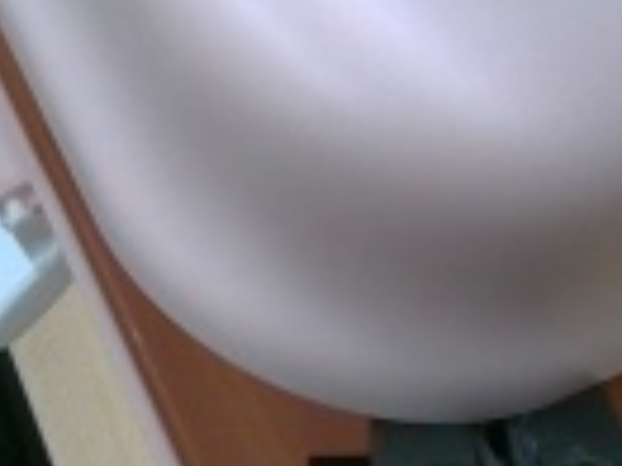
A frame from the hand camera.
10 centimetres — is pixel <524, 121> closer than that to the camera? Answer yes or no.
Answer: yes
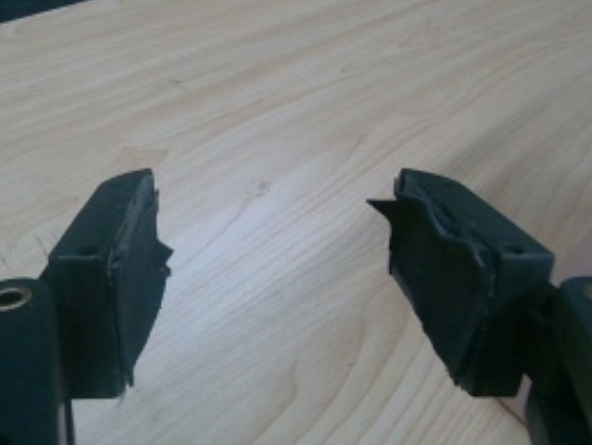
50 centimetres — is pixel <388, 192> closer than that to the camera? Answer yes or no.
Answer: yes
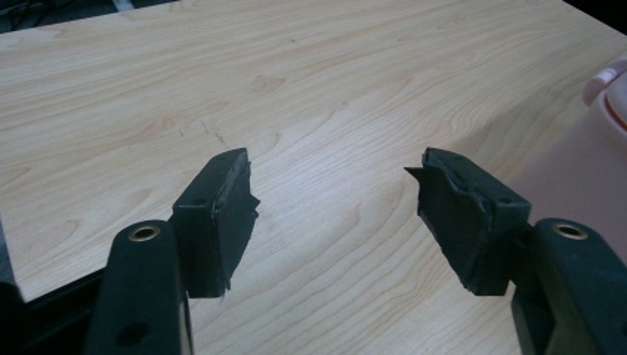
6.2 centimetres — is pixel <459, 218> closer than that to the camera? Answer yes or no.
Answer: no
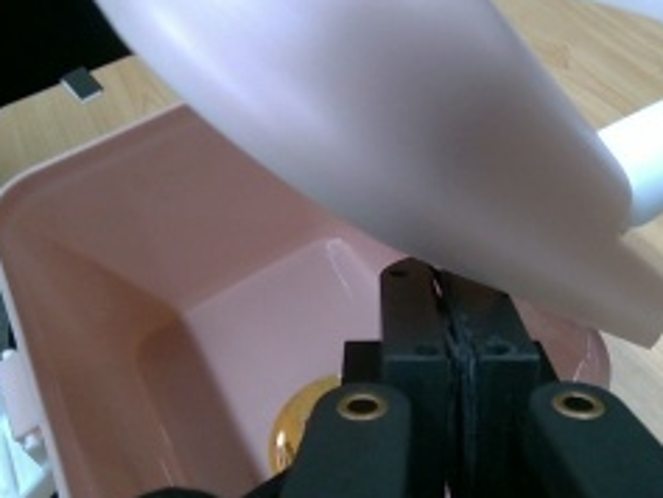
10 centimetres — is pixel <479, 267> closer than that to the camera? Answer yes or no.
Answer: yes
